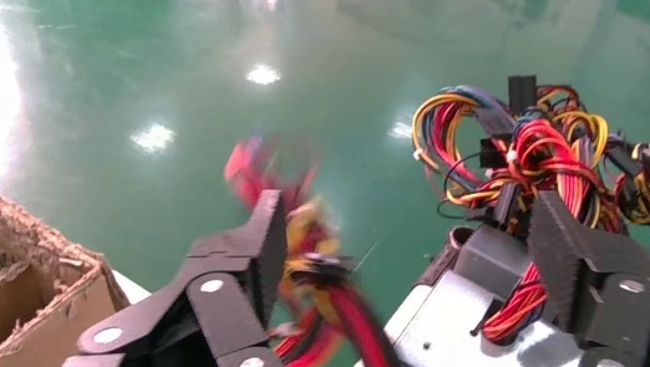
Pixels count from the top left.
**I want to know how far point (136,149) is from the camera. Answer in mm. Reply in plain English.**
The camera is separated from point (136,149) by 1967 millimetres.

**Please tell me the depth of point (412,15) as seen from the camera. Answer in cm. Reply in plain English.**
Point (412,15) lies at roughly 324.3 centimetres from the camera.

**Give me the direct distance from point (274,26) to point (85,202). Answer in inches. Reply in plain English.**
Point (274,26) and point (85,202) are 60.1 inches apart.

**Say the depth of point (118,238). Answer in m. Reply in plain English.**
From the lens, point (118,238) is about 1.633 metres away.

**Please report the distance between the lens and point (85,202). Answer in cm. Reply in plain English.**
The depth of point (85,202) is 173.6 centimetres.

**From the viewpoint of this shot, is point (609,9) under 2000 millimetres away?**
No

